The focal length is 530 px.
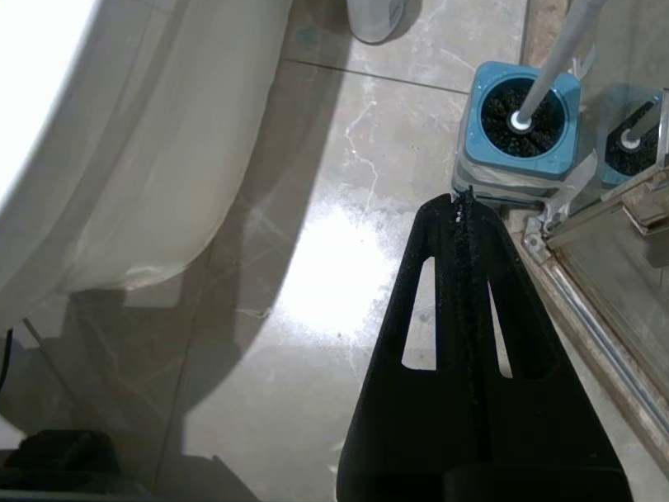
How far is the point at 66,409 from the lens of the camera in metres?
0.65

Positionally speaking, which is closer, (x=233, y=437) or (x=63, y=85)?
(x=63, y=85)

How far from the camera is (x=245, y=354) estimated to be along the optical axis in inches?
24.20

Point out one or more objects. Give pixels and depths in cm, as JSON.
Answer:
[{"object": "toilet brush", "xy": [571, 34], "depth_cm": 32.8}, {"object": "blue holder", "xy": [518, 141], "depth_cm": 45.7}]

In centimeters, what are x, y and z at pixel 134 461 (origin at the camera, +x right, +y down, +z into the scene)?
(-21.8, 23.2, 62.2)

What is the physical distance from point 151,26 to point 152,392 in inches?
18.10

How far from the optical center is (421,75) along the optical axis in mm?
627

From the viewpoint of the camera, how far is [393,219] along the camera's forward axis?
0.61 meters

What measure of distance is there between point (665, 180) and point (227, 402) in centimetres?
49.8

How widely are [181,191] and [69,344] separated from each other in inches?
10.42

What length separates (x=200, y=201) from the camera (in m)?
0.56

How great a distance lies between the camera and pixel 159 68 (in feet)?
1.04

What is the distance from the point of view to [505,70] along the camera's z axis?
1.520 feet

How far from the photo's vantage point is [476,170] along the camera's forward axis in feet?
1.59

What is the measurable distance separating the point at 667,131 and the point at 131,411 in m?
0.60

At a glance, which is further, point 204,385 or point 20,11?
point 204,385

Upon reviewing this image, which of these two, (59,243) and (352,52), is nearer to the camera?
(59,243)

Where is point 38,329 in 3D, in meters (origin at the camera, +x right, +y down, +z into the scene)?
(-0.340, 0.089, 0.663)
